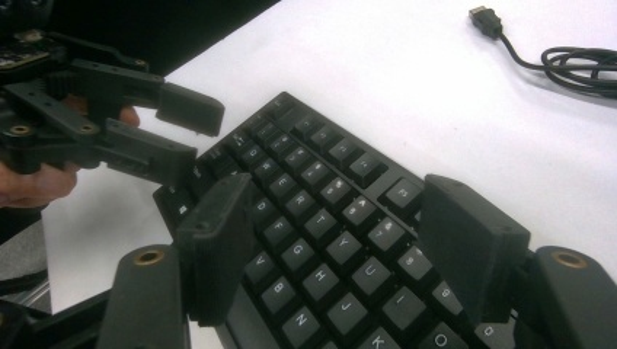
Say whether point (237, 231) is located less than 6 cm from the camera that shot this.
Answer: no
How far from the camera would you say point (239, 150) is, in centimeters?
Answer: approx. 21.8 cm
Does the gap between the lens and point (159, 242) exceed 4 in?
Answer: yes
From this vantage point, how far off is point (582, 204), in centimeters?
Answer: approx. 15.1 cm
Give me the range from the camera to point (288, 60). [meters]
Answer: approx. 0.306 m
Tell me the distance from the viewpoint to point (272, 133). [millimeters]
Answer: approx. 217 mm
